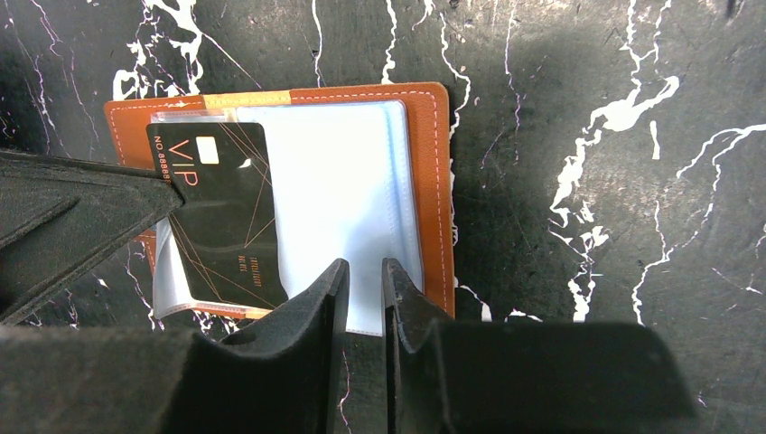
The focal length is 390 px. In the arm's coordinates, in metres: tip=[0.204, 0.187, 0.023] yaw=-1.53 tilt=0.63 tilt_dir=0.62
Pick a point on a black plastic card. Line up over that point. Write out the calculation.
Black plastic card: pixel (211, 158)
Where the gripper would land: (367, 262)
Offset right in the image ≈ -0.066 m
Offset up in the image ≈ 0.037 m
Image right, in the arm's axes = (cos(yaw), sin(yaw)) = (cos(-1.53), sin(-1.53)) = (0.041, -0.999)
Image up, in the arm's axes = (-sin(yaw), cos(yaw)) = (0.999, 0.041)
Move = offset right × image right + offset up × image up = -0.066 × (0.041, -0.999) + 0.037 × (0.999, 0.041) = (0.034, 0.067) m
Target = tip + move = (0.204, 0.187) + (0.034, 0.067) = (0.238, 0.254) m
Length of the move = √(0.034² + 0.067²) = 0.075 m
Already lined up (within 0.02 m)? 0.075 ≥ 0.02, so no
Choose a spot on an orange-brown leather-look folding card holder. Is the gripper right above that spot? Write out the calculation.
Orange-brown leather-look folding card holder: pixel (424, 97)
Where the gripper would land: (367, 262)
Offset right in the image ≈ 0.019 m
Offset up in the image ≈ 0.061 m
Image right, in the arm's axes = (cos(yaw), sin(yaw)) = (cos(-1.53), sin(-1.53)) = (0.041, -0.999)
Image up, in the arm's axes = (-sin(yaw), cos(yaw)) = (0.999, 0.041)
Move = offset right × image right + offset up × image up = 0.019 × (0.041, -0.999) + 0.061 × (0.999, 0.041) = (0.062, -0.016) m
Target = tip + move = (0.204, 0.187) + (0.062, -0.016) = (0.266, 0.171) m
Length of the move = √(0.062² + (-0.016)²) = 0.064 m
Lined up (within 0.02 m)? 0.064 ≥ 0.02, so no
